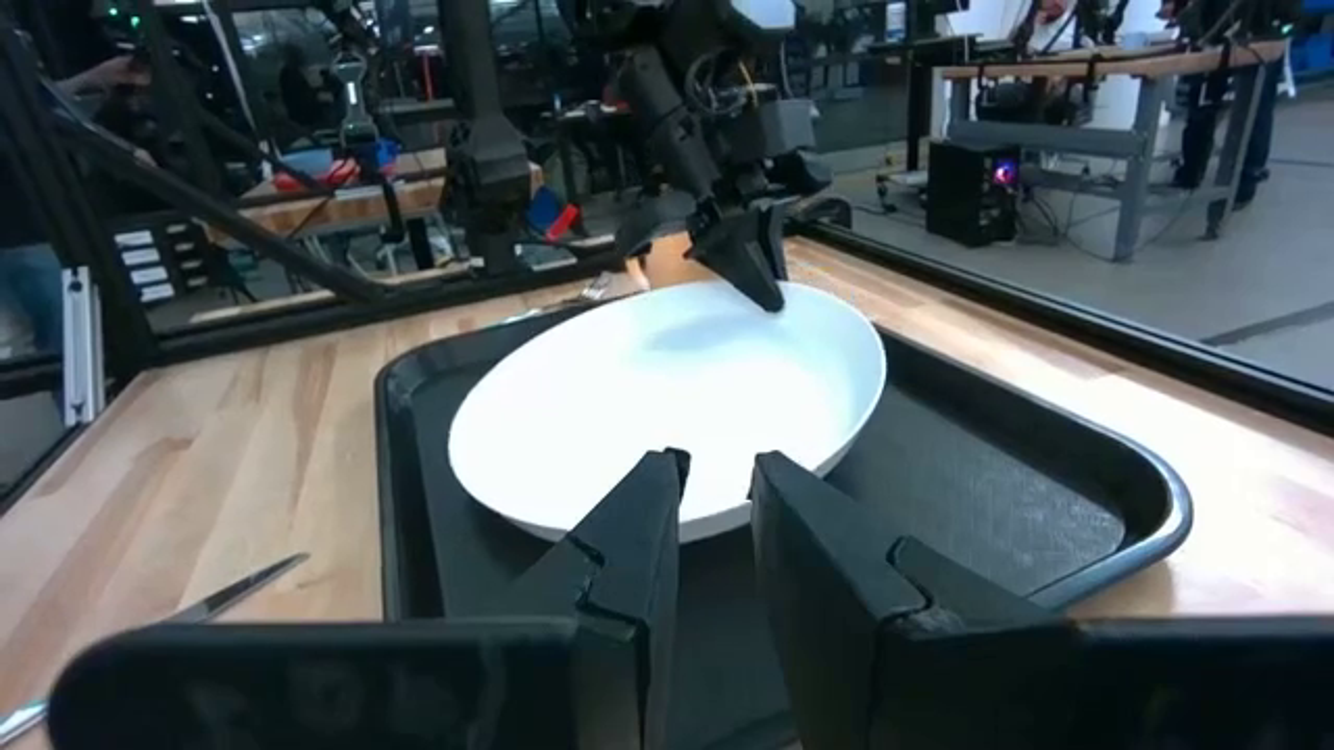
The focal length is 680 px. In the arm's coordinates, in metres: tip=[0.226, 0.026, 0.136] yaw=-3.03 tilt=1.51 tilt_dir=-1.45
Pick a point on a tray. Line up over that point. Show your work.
Tray: at (1001, 490)
Going straight down, the gripper lands: below the picture
Offset right in the picture ≈ 0.138 m
Offset up in the picture ≈ 0.195 m
Picture right, in the arm's axes = (cos(yaw), sin(yaw)) = (cos(-3.03), sin(-3.03)) = (-0.994, -0.111)
Picture up, in the arm's axes = (-sin(yaw), cos(yaw)) = (0.111, -0.994)
Move = offset right × picture right + offset up × picture up = 0.138 × (-0.994, -0.111) + 0.195 × (0.111, -0.994) = (-0.116, -0.209) m
New position = tip + move = (0.226, 0.026) + (-0.116, -0.209) = (0.110, -0.183) m
Distance to move = √((-0.116)² + (-0.209)²) = 0.239 m
Lined up already (within 0.02 m)? 0.239 ≥ 0.02, so no
